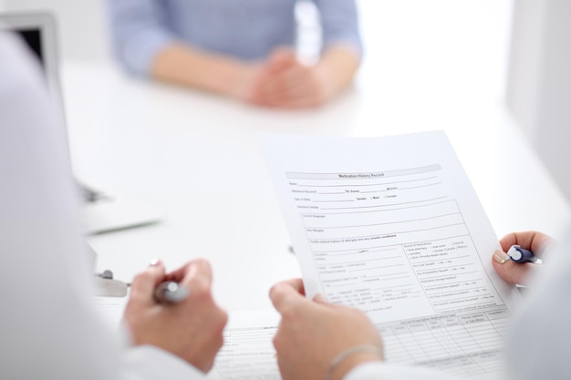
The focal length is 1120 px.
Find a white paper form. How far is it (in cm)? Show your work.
Position in the image: (396, 242)
Edges: (283, 135), (502, 359)
Apparent size = sqrt((502 - 283)^2 + (359 - 135)^2) = 313 px
Physical size ≈ 31.0 cm
Distance = focal length * physical size / apparent size = 1120 * 31.0 / 313 = 110.9 cm
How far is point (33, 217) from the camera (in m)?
0.821
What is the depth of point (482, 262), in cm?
112.5
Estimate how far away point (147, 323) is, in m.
0.998
